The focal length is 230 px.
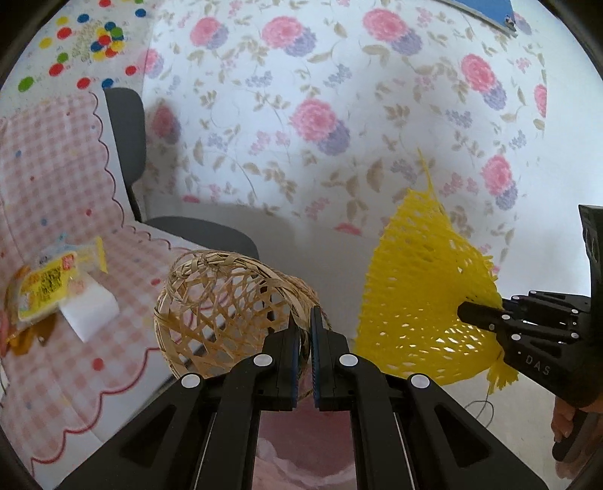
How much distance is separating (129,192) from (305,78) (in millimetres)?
487

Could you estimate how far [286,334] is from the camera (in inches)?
3.72

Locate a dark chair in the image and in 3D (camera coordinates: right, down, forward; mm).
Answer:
[128,135], at (-393, -273, 358)

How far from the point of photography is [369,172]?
511 millimetres

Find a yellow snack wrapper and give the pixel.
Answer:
(49,282)

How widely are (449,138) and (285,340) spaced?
0.57 m

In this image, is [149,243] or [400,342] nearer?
[400,342]

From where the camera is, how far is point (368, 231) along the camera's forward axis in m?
0.59

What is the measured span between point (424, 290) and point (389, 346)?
0.190 feet

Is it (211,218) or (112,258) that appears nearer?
(112,258)

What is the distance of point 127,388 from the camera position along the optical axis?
0.484 feet

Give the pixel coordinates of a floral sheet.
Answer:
(338,113)

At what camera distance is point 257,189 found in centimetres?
60.0

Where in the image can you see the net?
(421, 301)

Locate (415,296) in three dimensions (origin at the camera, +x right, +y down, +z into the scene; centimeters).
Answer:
(9.7, 3.5, 18.4)

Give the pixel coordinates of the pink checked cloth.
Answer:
(56,180)

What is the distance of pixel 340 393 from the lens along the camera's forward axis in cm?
6.4

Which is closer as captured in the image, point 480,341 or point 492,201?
point 480,341

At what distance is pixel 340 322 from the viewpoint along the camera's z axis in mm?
771

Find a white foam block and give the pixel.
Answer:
(90, 308)

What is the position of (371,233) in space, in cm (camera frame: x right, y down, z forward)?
(17.7, -5.9, 58.6)

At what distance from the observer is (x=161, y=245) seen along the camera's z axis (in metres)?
0.35

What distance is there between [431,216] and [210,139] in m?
0.61
